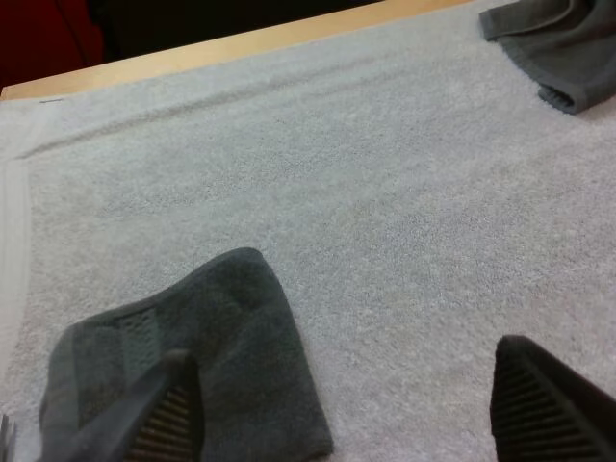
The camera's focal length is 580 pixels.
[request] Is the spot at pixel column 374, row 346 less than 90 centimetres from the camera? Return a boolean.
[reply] true
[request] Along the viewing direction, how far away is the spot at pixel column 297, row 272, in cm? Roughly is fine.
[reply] The depth is 42 centimetres.
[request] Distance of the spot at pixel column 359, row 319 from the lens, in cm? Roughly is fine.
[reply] Somewhere near 38 centimetres.
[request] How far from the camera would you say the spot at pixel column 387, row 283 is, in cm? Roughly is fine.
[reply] The spot at pixel column 387, row 283 sits about 40 centimetres away.
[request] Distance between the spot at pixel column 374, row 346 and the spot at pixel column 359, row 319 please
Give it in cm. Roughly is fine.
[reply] About 2 centimetres apart.
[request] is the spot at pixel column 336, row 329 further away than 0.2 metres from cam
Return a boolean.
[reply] true
